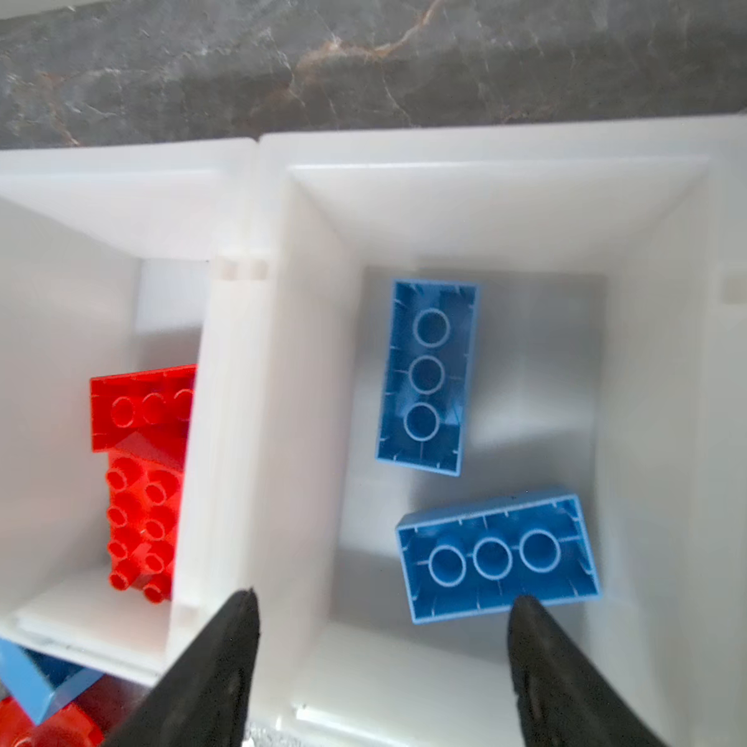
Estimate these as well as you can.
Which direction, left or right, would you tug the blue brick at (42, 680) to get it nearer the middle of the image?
right

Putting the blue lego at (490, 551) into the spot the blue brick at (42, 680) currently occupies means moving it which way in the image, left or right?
left

